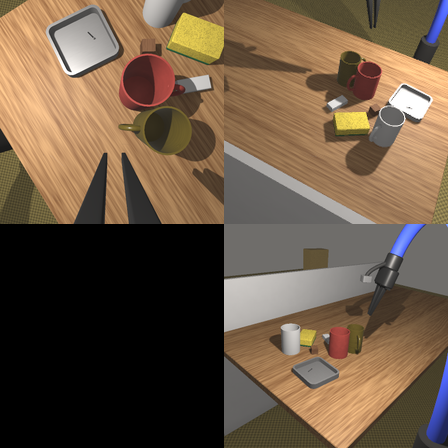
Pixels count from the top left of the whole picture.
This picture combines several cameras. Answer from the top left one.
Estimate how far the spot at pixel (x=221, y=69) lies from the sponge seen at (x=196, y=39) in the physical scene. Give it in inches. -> 4.0 in.
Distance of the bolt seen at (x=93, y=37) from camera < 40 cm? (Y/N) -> Y.
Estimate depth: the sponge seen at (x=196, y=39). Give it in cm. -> 29.9 cm.
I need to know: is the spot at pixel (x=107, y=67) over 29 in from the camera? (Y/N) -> N.
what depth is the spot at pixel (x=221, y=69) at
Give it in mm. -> 332 mm.
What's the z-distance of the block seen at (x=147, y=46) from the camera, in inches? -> 12.1 in.
